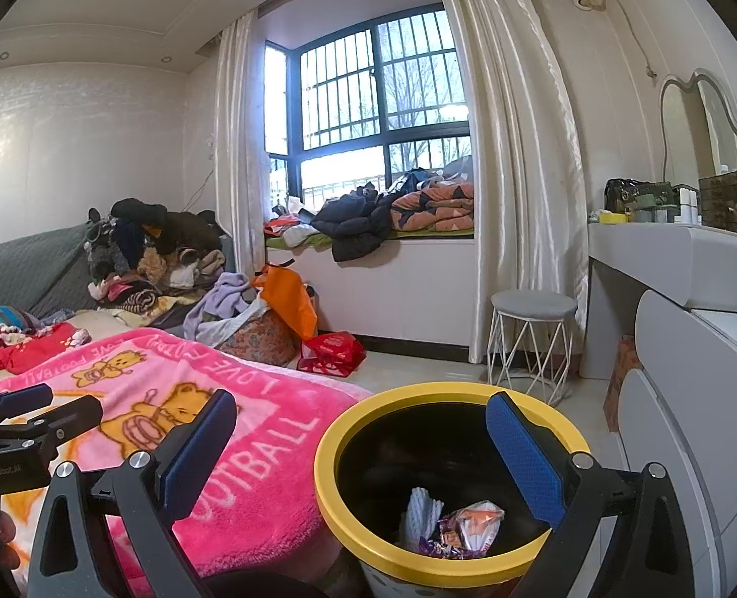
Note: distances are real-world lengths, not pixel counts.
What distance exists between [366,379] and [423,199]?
0.94 m

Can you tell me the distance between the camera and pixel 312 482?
27.0 cm

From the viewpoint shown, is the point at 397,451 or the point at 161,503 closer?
the point at 161,503

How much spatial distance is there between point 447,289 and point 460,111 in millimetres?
1415

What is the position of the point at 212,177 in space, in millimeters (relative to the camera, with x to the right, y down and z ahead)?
(-1191, -945, 2040)

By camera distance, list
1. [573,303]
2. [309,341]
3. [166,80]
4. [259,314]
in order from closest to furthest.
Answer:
[573,303] < [259,314] < [309,341] < [166,80]

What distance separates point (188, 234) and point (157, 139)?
1.30 metres

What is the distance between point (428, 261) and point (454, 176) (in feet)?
1.55

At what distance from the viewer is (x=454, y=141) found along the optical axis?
1992mm

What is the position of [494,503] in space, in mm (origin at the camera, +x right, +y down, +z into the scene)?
(177, 281, 333)

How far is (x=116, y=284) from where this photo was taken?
135.2 cm

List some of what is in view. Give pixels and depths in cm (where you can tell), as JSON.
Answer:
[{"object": "blanket", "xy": [243, 462], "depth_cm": 28.5}, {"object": "white desk", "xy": [666, 255]}, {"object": "white wad", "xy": [422, 512], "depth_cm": 33.5}, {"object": "grey-topped wire stool", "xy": [533, 341]}]

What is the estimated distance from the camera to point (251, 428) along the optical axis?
35.3 centimetres

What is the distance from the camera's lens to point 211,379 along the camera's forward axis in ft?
1.51

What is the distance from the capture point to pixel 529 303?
1.05 m

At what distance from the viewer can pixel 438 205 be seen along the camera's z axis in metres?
1.45

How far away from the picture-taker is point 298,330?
66.93 inches

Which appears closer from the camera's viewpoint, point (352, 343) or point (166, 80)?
point (352, 343)
